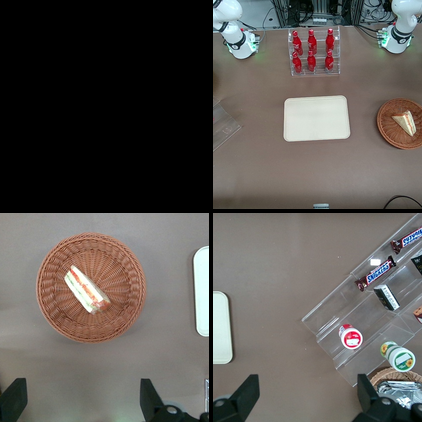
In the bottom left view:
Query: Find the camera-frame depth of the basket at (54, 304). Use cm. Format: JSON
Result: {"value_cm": 55.7}
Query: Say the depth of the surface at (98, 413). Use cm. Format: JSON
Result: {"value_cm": 67.6}
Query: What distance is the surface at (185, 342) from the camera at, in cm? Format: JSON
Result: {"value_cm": 61.6}
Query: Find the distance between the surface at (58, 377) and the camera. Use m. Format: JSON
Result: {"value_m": 0.639}
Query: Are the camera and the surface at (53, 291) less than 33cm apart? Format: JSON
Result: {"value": false}
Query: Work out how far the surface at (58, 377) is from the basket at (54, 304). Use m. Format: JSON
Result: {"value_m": 0.253}
